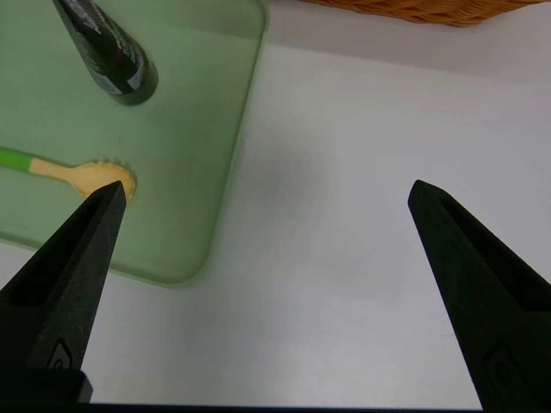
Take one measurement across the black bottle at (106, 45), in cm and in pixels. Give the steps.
Physical span ≈ 3.7 cm
Edges: (83, 60), (126, 33)
Apparent span = √((126 - 83)² + (60 - 33)²) = 51 px
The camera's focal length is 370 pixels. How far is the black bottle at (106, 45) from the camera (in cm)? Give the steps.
Depth = focal length · physical span / apparent span = 370 · 3.7 / 51 = 26.8 cm
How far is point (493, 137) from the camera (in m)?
0.30
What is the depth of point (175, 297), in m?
0.31
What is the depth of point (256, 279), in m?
0.31
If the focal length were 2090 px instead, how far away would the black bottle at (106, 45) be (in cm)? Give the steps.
Depth = focal length · physical span / apparent span = 2090 · 3.7 / 51 = 151.6 cm
